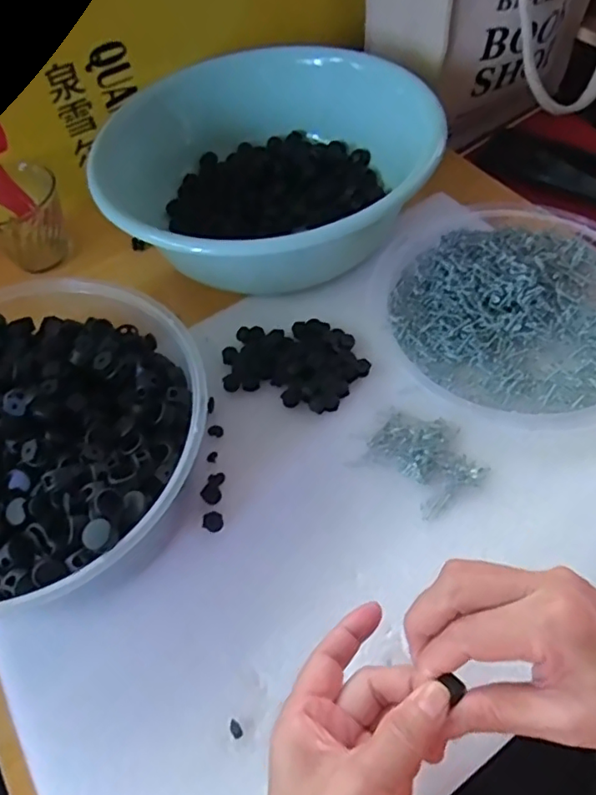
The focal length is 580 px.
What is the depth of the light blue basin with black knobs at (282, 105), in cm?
56.5
